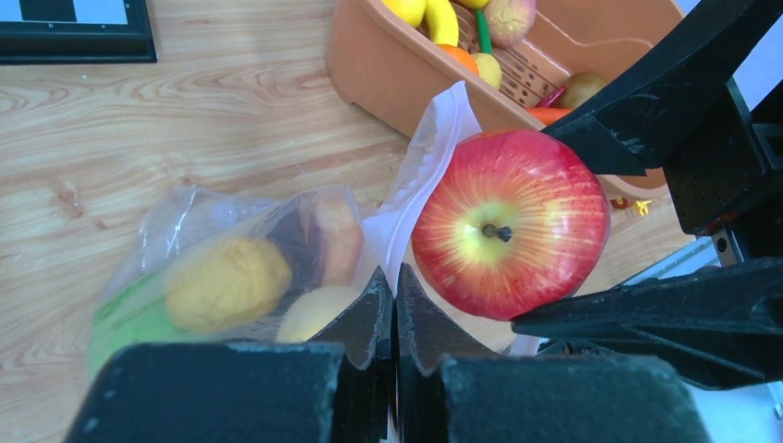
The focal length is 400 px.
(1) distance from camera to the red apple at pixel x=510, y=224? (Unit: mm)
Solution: 138 millimetres
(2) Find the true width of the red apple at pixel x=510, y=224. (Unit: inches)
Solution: 2.4 inches
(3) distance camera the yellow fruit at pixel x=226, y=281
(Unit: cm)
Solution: 25.1 centimetres
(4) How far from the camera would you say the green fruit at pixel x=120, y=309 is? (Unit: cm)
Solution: 30.8 centimetres
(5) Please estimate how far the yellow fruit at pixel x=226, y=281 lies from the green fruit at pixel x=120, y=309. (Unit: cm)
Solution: 12.7 centimetres
